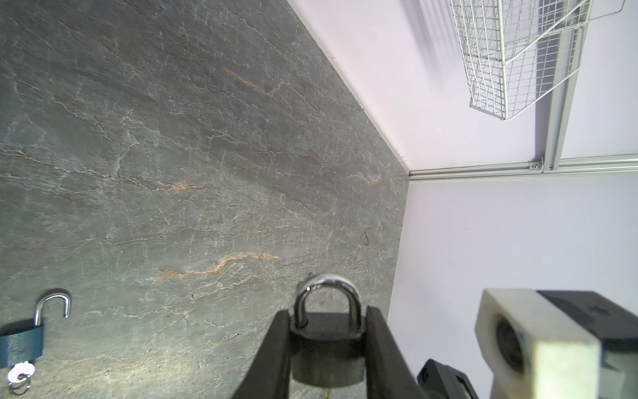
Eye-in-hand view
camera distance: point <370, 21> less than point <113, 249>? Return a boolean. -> False
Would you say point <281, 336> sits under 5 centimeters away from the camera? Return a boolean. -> False
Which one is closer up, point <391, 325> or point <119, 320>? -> point <119, 320>
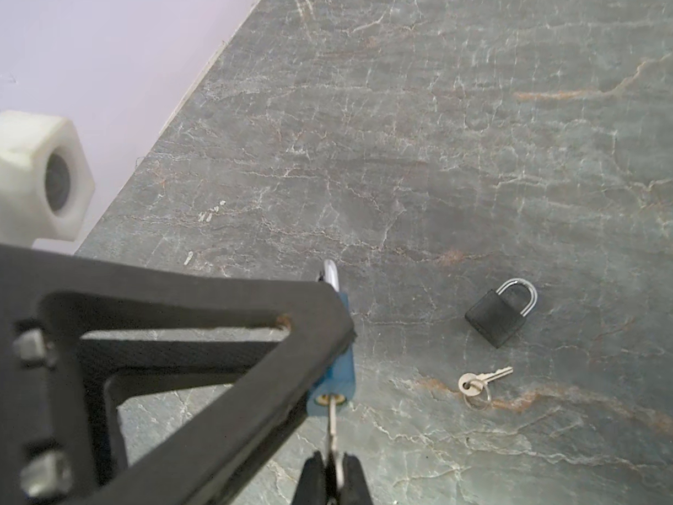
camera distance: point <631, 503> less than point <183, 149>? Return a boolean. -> True
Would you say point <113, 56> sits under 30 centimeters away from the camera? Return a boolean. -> False
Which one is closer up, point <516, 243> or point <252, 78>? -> point <516, 243>
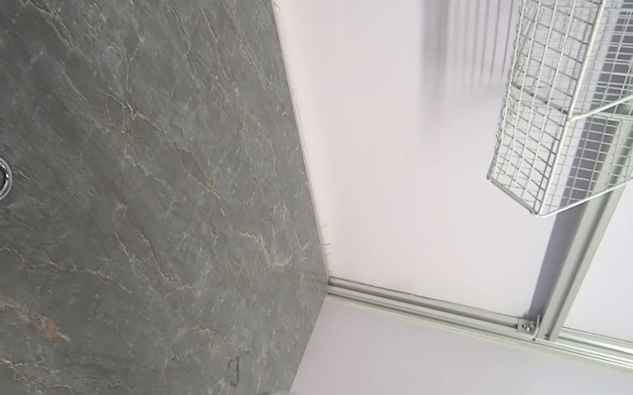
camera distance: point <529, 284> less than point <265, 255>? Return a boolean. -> False
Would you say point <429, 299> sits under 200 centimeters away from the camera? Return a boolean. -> True
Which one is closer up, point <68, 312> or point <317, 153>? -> point <68, 312>
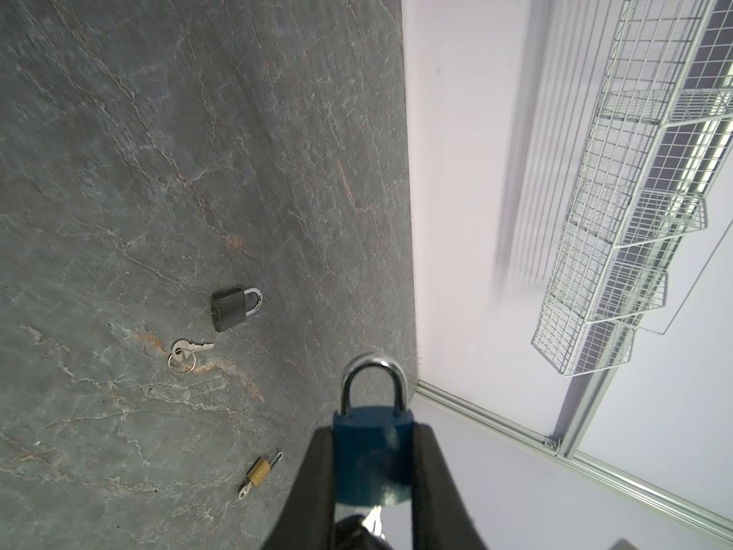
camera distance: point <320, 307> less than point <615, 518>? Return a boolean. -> True
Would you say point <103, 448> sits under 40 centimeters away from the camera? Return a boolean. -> True
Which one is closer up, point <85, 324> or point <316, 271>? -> point <85, 324>
